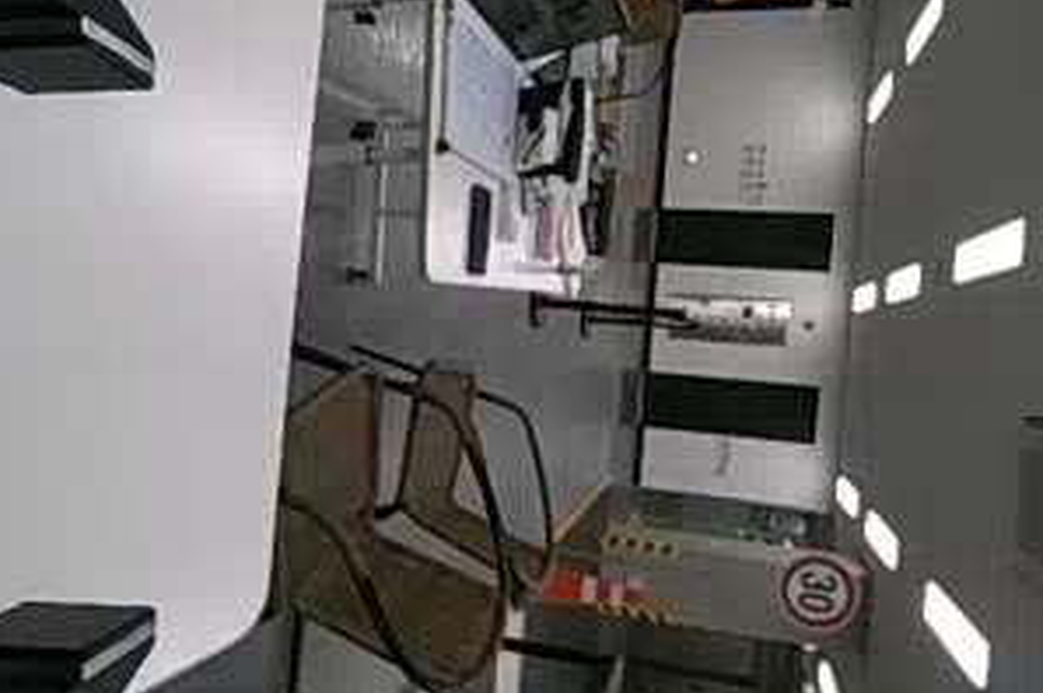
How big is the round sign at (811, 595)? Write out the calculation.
True size ≈ 42.7 cm
Edges: (782, 595), (859, 595)
Apparent size = 859 − 782 = 77 px
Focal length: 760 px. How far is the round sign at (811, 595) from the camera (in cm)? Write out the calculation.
Distance = focal length × true size ÷ apparent size = 760 × 42.7 ÷ 77 = 421.5 cm
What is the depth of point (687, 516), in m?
10.07
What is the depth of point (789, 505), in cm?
971.6
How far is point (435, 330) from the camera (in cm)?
314.4
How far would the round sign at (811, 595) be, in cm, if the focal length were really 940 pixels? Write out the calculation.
Distance = focal length × true size ÷ apparent size = 940 × 42.7 ÷ 77 = 521.3 cm
